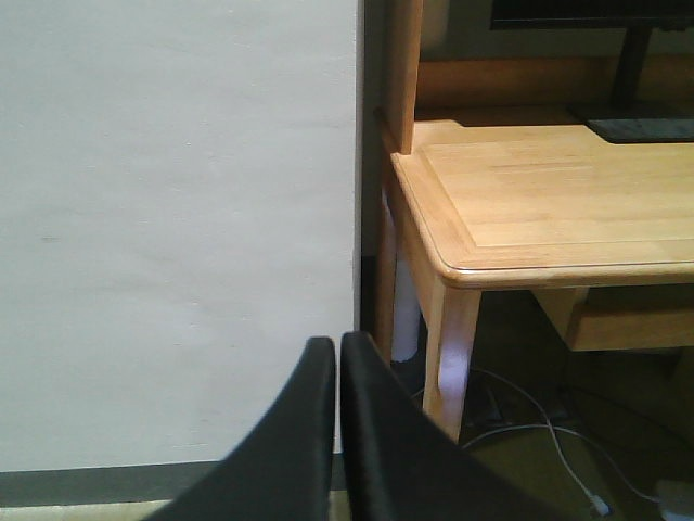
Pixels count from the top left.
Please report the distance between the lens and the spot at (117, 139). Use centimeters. 71.6 centimeters
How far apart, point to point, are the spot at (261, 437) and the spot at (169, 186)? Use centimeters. 72.1 centimeters
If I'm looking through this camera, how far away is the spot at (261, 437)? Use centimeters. 7.7 centimeters
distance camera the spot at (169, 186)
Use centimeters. 75.5 centimeters
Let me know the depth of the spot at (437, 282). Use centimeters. 54.9 centimeters
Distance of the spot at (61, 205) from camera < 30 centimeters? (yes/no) no
